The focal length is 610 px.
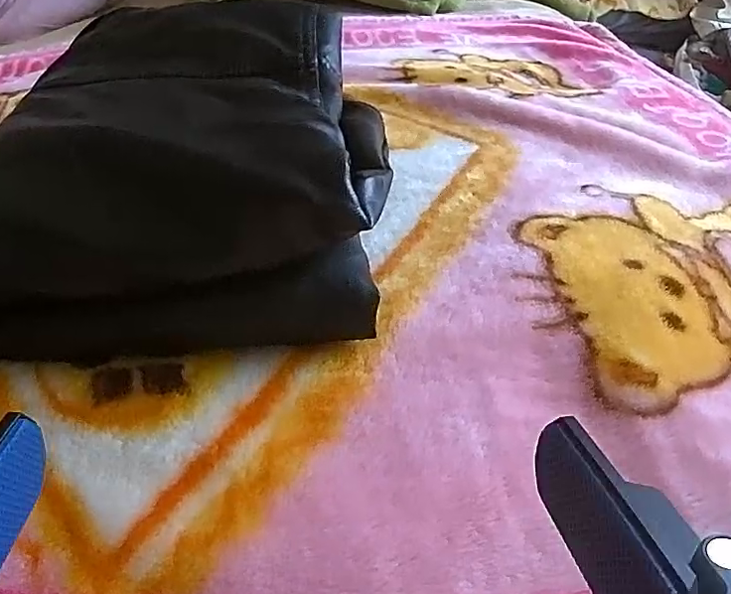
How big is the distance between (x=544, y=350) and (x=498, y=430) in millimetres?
51

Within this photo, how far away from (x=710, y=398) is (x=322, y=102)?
0.782ft

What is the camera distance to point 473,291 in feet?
0.96

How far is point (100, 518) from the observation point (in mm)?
191

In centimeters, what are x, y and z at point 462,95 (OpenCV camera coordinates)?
(8.7, -17.3, 50.6)

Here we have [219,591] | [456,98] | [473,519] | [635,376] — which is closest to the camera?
[219,591]

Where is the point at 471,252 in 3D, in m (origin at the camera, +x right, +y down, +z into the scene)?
(0.056, -0.023, 0.320)

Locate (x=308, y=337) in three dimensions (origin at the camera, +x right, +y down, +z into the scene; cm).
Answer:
(-2.4, 1.7, 25.5)

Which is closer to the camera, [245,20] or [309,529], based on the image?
[309,529]

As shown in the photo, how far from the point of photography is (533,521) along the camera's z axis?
7.84 inches

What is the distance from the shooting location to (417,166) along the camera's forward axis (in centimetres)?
41.5

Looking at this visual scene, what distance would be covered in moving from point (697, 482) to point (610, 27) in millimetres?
1613

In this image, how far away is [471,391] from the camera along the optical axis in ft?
0.80

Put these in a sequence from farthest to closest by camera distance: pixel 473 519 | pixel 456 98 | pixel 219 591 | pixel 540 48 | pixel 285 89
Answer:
1. pixel 540 48
2. pixel 456 98
3. pixel 285 89
4. pixel 473 519
5. pixel 219 591

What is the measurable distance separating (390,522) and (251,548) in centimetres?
4.7

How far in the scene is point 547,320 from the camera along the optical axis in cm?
27.5

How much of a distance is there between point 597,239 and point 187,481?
0.25 m

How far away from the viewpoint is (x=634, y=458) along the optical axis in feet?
0.71

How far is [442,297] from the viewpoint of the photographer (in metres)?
0.29

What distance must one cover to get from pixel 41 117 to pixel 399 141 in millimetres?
267

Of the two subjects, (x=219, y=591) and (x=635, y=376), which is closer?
(x=219, y=591)

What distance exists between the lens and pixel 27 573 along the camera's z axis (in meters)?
0.17
